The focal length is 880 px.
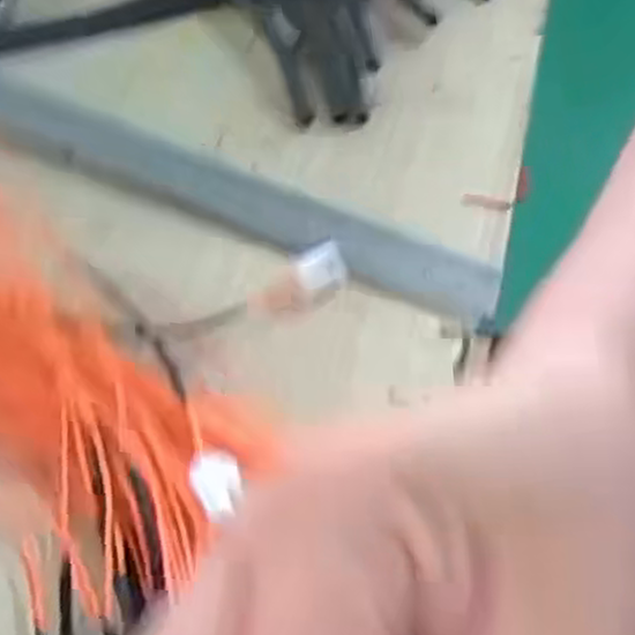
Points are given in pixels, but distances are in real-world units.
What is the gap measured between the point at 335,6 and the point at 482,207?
0.425 feet

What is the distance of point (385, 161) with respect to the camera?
14.17 inches

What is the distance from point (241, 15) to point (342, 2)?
0.047 metres

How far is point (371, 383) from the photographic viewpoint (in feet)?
0.983

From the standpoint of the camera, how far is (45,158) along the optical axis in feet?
1.220

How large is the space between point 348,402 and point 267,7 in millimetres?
207

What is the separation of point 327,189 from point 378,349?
78mm

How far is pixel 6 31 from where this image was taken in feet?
1.359

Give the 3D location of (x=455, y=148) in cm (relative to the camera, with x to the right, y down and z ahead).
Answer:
(5.6, -6.9, 36.0)

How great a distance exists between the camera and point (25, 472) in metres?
0.282

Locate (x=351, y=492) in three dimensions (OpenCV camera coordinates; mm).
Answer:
(5, 26, 135)

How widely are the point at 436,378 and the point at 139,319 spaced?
0.104m

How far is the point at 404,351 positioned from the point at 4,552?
0.478 ft

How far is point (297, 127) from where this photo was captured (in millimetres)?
371

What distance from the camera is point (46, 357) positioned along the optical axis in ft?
0.958

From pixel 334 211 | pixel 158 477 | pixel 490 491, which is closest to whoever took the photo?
pixel 490 491

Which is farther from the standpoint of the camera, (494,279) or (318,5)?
(318,5)

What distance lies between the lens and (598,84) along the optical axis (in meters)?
1.934

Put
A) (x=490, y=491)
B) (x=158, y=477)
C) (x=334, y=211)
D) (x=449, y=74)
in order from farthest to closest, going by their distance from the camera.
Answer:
(x=449, y=74), (x=334, y=211), (x=158, y=477), (x=490, y=491)

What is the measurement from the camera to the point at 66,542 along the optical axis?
0.271 m

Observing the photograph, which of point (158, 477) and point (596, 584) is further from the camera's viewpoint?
point (158, 477)

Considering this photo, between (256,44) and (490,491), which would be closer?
(490,491)

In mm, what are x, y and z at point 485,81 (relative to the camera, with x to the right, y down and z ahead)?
(72, -101, 376)
